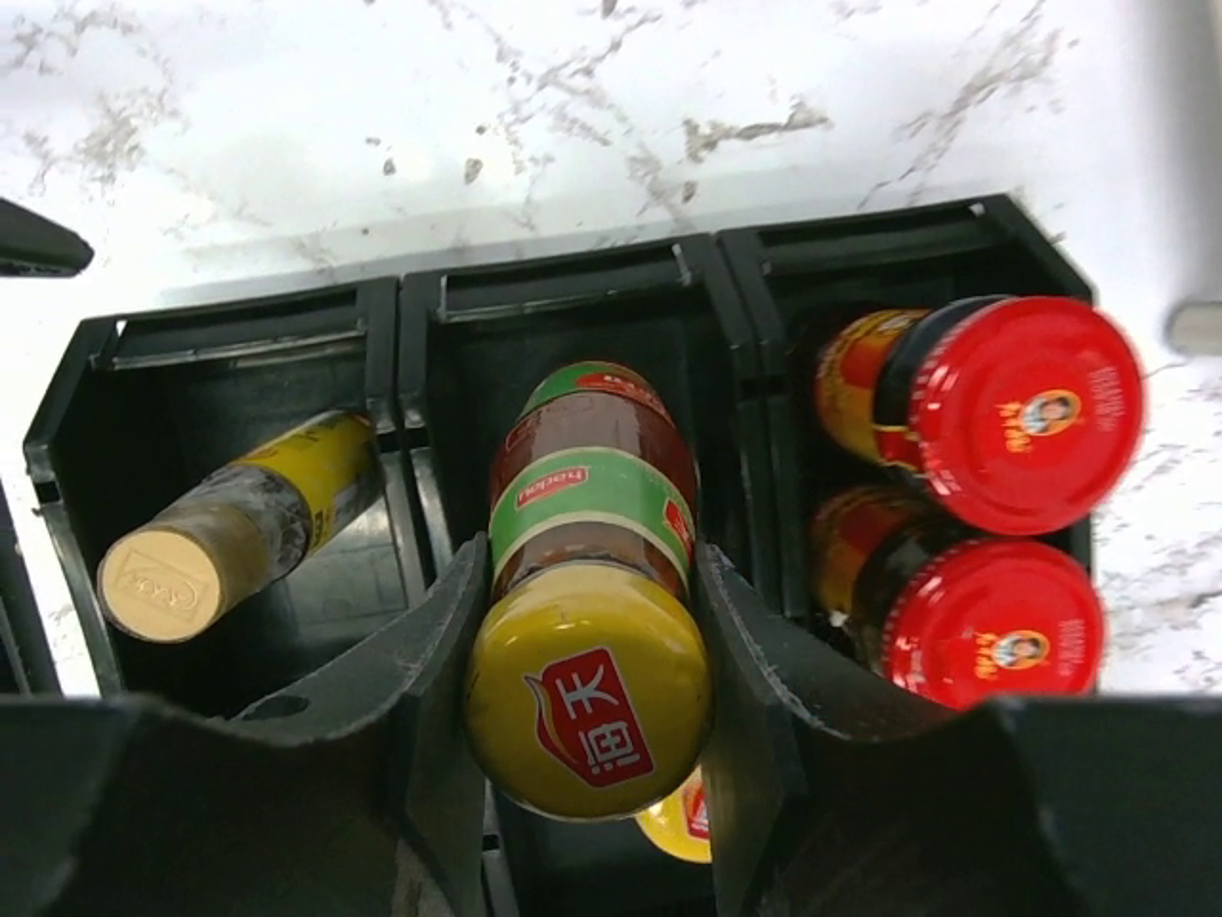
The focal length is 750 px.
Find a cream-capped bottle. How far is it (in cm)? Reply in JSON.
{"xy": [231, 537], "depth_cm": 18.4}
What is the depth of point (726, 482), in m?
0.283
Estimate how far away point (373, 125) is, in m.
0.299
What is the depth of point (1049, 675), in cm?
21.5
